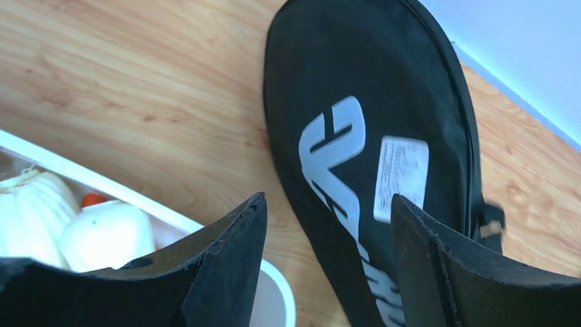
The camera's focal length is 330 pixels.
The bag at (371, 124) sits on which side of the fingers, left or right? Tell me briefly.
Easy: right.
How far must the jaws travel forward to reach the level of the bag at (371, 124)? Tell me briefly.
I'd say 8.1 cm.
